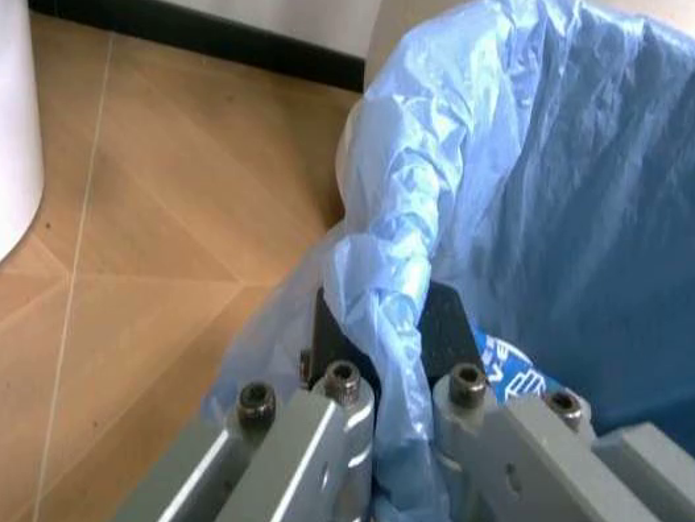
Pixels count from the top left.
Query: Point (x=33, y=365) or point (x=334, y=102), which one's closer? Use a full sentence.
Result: Looking at point (x=334, y=102) and point (x=33, y=365), what sits nearer the lens is point (x=33, y=365).
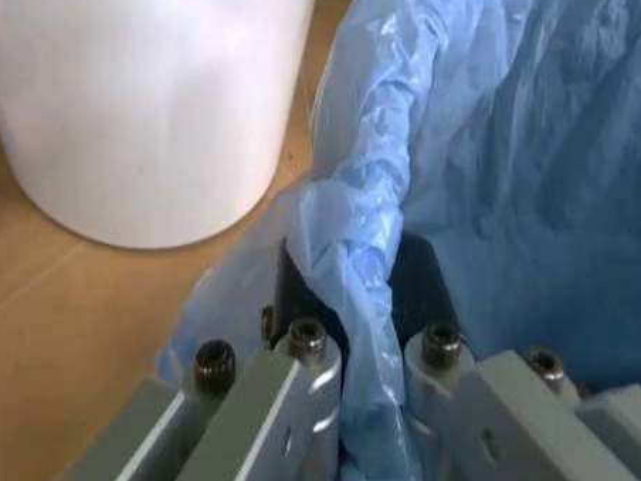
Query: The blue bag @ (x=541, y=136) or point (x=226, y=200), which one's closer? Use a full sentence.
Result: Looking at point (x=226, y=200) and the blue bag @ (x=541, y=136), what sits nearer the lens is the blue bag @ (x=541, y=136).
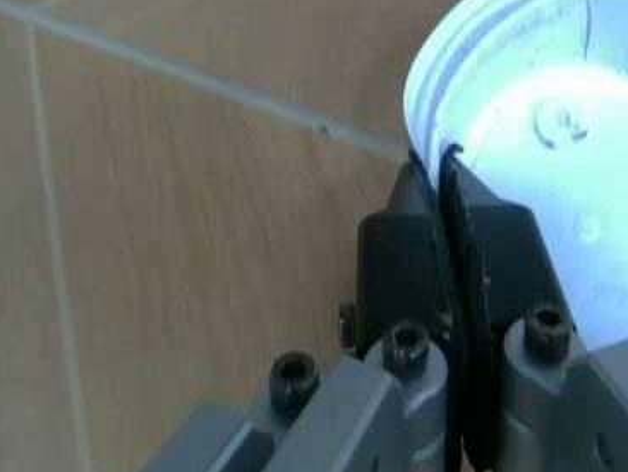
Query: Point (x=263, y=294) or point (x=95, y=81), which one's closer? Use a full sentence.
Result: Looking at point (x=95, y=81) and point (x=263, y=294), what sits nearer the lens is point (x=263, y=294).
